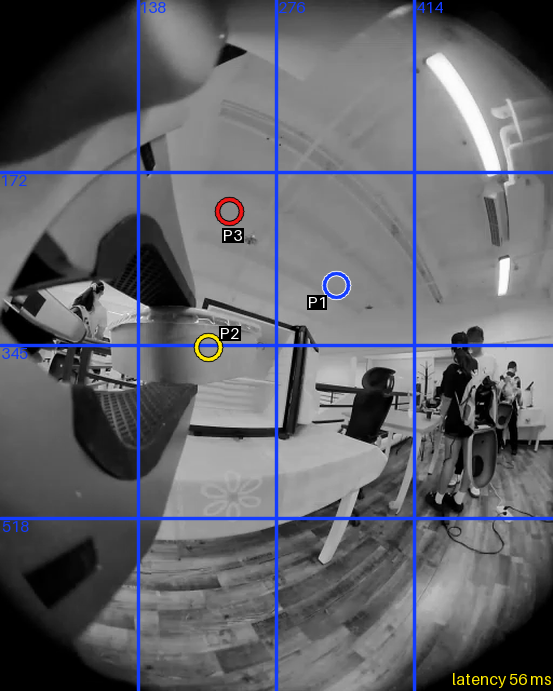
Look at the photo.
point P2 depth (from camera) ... 0.1 m
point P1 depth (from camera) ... 3.5 m
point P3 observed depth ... 2.0 m
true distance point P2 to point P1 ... 4.0 m
